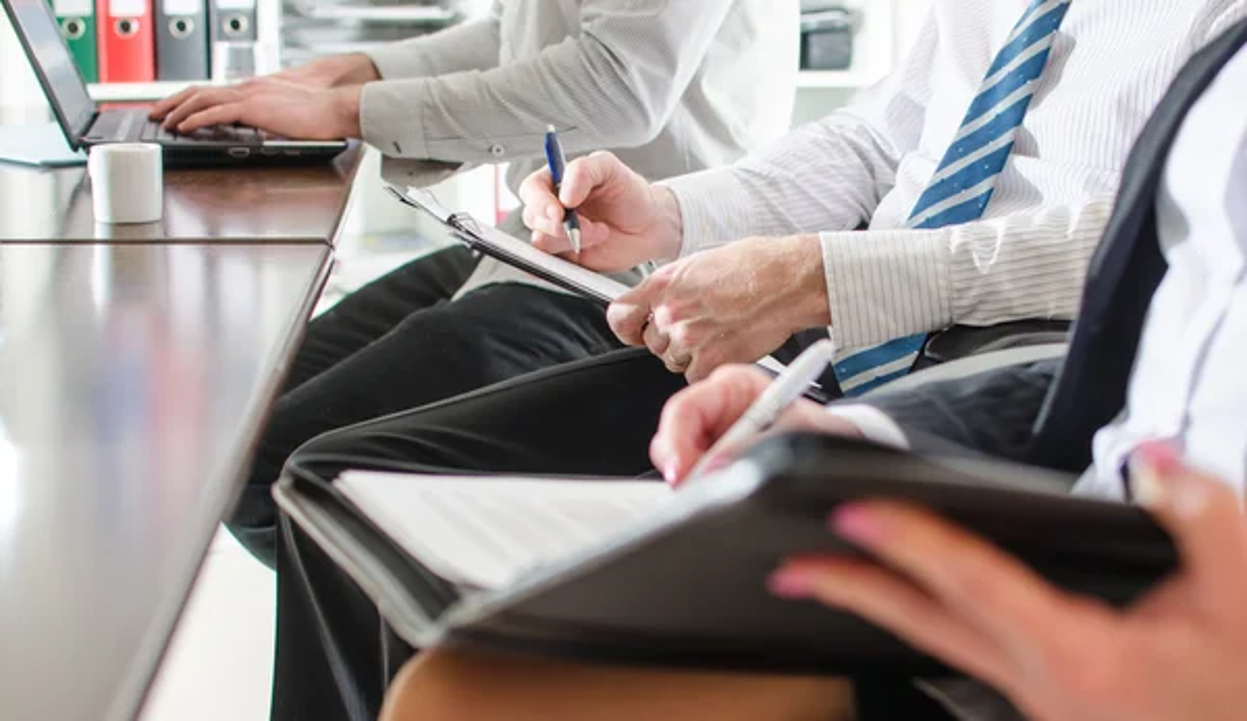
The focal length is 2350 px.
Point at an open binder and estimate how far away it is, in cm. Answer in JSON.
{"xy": [726, 562], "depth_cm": 108.2}
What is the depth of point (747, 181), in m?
2.003
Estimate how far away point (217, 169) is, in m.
2.244
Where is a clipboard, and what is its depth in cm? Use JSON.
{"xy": [512, 250], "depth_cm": 179.3}
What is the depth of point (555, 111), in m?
2.256
